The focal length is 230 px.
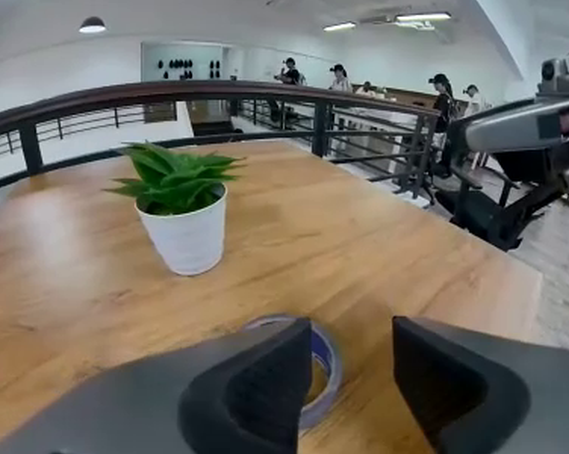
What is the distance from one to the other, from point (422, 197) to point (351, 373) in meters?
2.453

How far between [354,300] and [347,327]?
42 mm

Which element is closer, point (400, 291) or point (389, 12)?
point (400, 291)

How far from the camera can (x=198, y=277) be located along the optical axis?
0.983 feet

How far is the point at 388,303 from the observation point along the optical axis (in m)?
0.258

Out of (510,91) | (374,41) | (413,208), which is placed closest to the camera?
(413,208)

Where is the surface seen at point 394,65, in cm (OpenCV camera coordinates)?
(228.4, -370.0, 403.3)

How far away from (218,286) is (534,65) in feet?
18.391

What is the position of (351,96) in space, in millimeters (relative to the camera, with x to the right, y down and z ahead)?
(337, -722, 1097)

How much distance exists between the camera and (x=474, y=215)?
1.000 meters

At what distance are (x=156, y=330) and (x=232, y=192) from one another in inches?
12.99

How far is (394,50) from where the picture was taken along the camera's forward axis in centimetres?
390.4

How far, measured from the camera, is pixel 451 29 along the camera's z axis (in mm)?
2857

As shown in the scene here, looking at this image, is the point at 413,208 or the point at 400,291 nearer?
the point at 400,291

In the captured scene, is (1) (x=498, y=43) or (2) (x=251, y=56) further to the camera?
(2) (x=251, y=56)

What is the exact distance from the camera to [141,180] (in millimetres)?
246

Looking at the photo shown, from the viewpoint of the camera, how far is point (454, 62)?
10.199 feet

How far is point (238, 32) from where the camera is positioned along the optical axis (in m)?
4.405

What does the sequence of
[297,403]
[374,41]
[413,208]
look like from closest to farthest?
[297,403] → [413,208] → [374,41]

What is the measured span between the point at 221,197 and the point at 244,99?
0.793m

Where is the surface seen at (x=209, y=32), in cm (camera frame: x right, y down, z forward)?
(-194.9, -421.1, 423.4)

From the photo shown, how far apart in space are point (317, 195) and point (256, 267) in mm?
252

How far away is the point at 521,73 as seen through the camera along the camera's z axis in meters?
1.978
